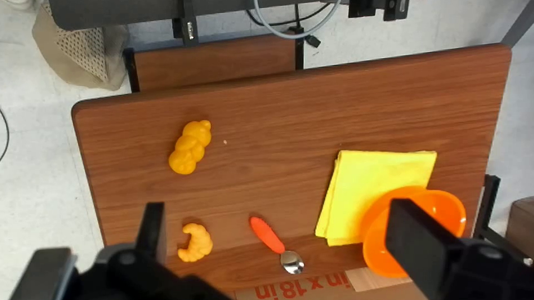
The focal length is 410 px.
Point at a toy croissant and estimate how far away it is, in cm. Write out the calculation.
Pixel: (202, 243)
Edges: (192, 262), (200, 224)
Span in the image = √((200 - 192)² + (262 - 224)²) = 39 px
True span ≈ 6.3 cm
Depth = focal length · true span / span in the image = 410 · 6.3 / 39 = 66.2 cm
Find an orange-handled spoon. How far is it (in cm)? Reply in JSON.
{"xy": [272, 241], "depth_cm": 65.1}
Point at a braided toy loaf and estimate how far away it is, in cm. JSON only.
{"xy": [190, 147], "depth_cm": 54.2}
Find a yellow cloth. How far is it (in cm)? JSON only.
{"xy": [367, 192], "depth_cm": 64.1}
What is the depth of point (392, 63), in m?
0.563
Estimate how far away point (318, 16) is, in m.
1.275
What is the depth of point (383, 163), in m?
0.621
